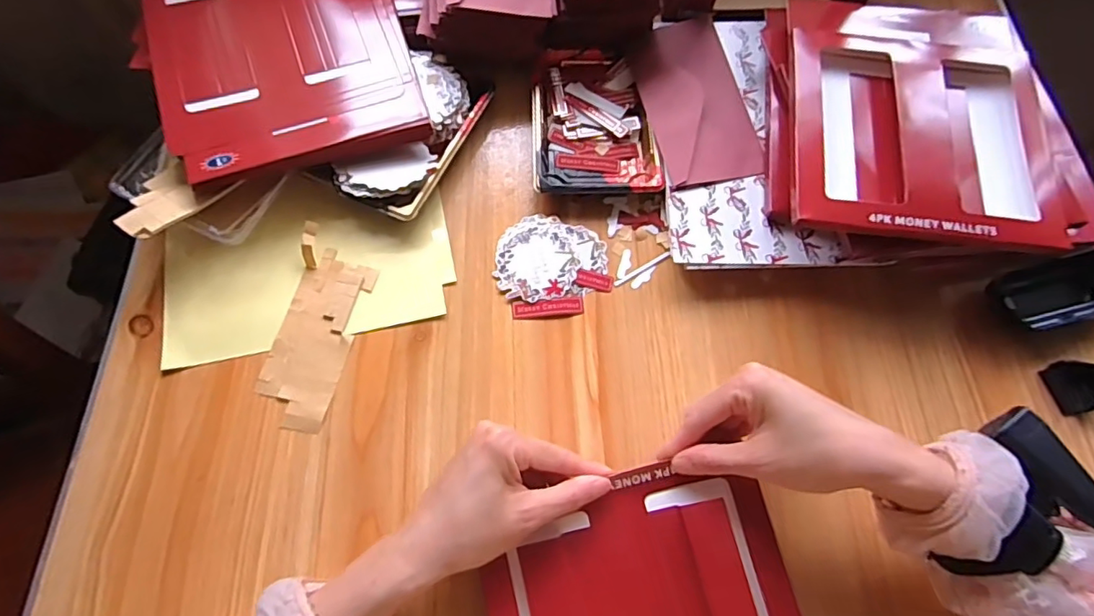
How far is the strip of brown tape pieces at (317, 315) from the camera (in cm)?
44.1
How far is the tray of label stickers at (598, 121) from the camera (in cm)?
50.9
